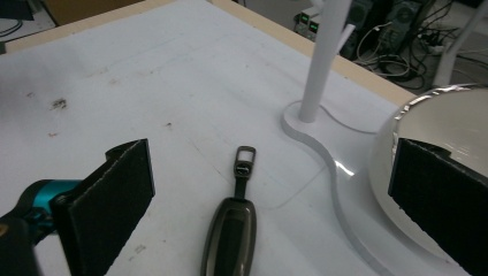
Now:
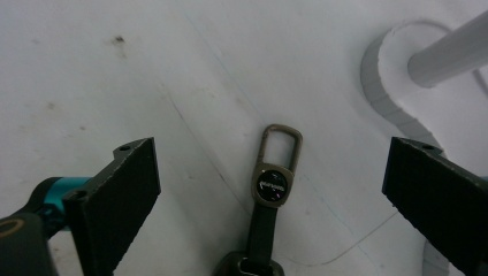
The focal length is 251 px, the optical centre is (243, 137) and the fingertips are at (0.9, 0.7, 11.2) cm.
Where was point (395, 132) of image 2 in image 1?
[302, 145]
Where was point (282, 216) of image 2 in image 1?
[251, 186]
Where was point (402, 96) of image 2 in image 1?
[300, 128]
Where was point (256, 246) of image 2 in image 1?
[237, 193]
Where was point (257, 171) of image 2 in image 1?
[235, 165]
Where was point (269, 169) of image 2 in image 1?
[241, 163]
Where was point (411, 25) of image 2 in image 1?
[297, 102]
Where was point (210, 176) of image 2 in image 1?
[213, 172]
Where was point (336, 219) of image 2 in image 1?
[280, 185]
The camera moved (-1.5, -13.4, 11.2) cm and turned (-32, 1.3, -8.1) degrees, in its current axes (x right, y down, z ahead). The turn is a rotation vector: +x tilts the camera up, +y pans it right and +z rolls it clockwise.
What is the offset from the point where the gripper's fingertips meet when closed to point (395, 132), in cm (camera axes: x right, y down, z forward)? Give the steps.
Match in image 1: (302, 145)
Lens distortion: small
Corrected for the turn = (302, 145) rotated by (32, -1.3, 8.1) degrees = (313, 2)
Shift in y = 2 - 132 = -130 px
Pixels from centre = 2 - 137 = -135 px
Depth = (focal length · move down - pixels from centre · move ahead) / shift = (251 · (-13.4) - (-135) · 11.2) / (-130) = (-3363.4 - (-1512)) / (-130) = -1851.4 / (-130) = 14.2 cm
Right of the camera = (x - centre x) · depth / focal length = (395 - 243) · 14.2 / 251 = 8.6 cm
Down from the camera = (y - centre y) · depth / focal length = (132 - 137) · 14.2 / 251 = -0.3 cm
Offset = (right, down, depth) - fingertips = (8.6, -0.3, 14.2) - (0.9, 0.7, 11.2) = (7.7, -1.0, 3.0) cm
Between the fingers? no
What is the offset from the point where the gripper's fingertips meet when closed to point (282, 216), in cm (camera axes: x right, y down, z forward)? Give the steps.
Match in image 1: (251, 186)
Lens distortion: small
Corrected for the turn = (251, 186) rotated by (32, -1.3, 8.1) degrees = (249, 42)
Shift in y = 42 - 216 = -174 px
Pixels from centre = 42 - 137 = -95 px
Depth = (focal length · move down - pixels from centre · move ahead) / shift = (251 · (-13.4) - (-95) · 11.2) / (-174) = (-3363.4 - (-1064)) / (-174) = -2299.4 / (-174) = 13.2 cm
Right of the camera = (x - centre x) · depth / focal length = (282 - 243) · 13.2 / 251 = 2.1 cm
Down from the camera = (y - centre y) · depth / focal length = (216 - 137) · 13.2 / 251 = 4.2 cm
Offset = (right, down, depth) - fingertips = (2.1, 4.2, 13.2) - (0.9, 0.7, 11.2) = (1.2, 3.5, 2.0) cm
Between the fingers? no
